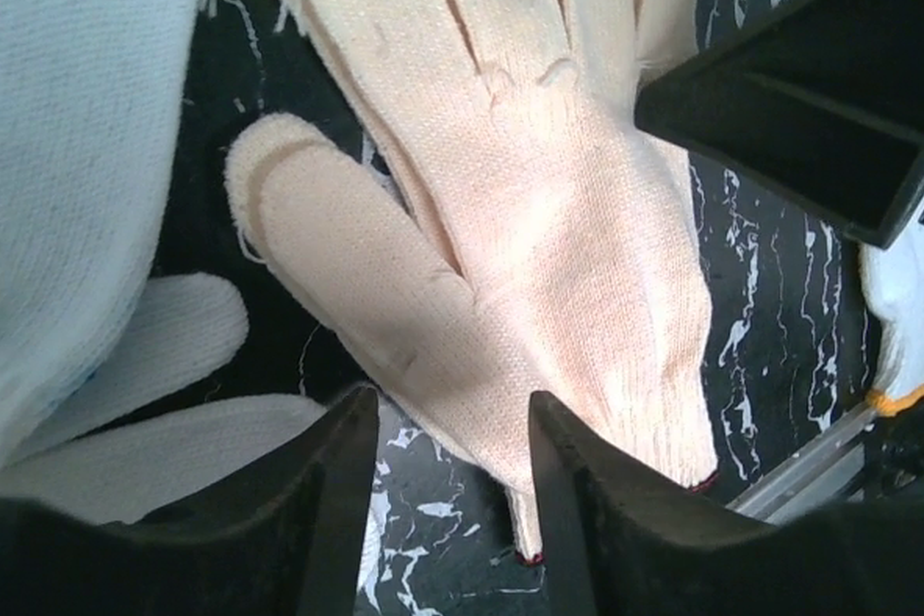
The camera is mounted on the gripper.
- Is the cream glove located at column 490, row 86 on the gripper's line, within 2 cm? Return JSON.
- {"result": false}
